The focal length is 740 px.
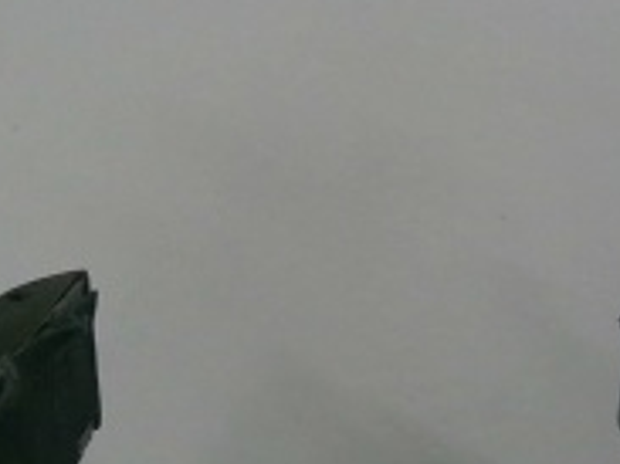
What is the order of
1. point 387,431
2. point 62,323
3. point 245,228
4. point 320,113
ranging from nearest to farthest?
1. point 62,323
2. point 387,431
3. point 245,228
4. point 320,113

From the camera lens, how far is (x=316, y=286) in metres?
0.151

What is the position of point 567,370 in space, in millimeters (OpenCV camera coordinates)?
(49, 27, 141)

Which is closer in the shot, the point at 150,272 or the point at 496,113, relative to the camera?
the point at 150,272

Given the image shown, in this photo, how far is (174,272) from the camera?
0.151 meters

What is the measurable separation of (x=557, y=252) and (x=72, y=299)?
0.107m

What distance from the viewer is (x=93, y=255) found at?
0.502ft

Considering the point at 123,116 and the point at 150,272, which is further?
the point at 123,116

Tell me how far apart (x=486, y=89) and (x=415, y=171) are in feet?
0.112

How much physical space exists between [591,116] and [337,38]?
6.7 centimetres

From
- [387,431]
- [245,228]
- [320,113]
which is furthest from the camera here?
[320,113]

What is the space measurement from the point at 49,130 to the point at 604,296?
0.424 feet

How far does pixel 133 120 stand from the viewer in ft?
0.579

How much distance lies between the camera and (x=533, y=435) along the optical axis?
13.3 centimetres

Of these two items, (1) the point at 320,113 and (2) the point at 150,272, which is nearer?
(2) the point at 150,272

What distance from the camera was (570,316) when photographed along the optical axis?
0.487 feet

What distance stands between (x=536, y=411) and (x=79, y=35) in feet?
0.475

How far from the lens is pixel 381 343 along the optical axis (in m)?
0.143

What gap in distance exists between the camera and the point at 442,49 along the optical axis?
7.71 inches

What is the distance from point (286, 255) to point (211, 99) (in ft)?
0.163

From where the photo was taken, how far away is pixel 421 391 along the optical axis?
0.138 m

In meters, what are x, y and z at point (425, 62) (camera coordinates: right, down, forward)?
(0.029, -0.043, 0.192)

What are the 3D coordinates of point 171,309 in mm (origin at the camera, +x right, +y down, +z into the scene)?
(-28, 16, 146)
